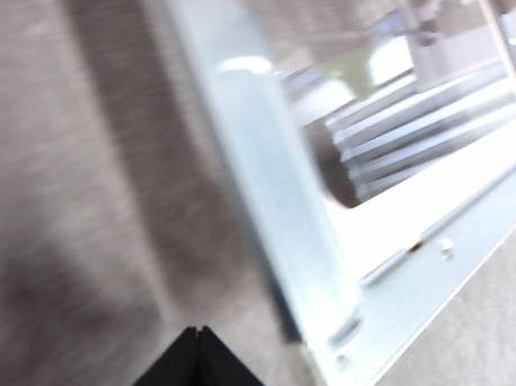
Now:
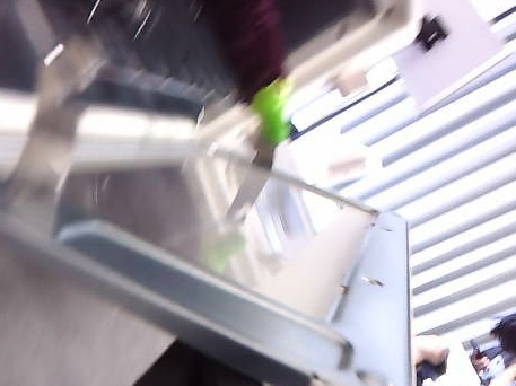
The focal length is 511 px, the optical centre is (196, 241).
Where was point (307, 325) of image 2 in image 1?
moved
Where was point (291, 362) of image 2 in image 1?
moved
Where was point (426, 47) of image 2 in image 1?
out of view
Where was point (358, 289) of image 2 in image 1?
moved
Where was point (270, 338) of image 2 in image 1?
moved
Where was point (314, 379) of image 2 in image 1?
moved
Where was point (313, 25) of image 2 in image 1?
out of view
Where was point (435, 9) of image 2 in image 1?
out of view
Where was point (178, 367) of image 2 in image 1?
on the gripper
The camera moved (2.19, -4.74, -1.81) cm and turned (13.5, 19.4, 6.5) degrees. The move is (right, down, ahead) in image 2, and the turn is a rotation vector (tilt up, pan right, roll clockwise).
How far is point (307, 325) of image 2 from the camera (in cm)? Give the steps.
In image 1: it moved, so can't triangulate
Depth by eye ≈ 11.5 cm
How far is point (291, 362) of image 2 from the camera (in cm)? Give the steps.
In image 1: it moved, so can't triangulate
Depth by eye ≈ 9.8 cm
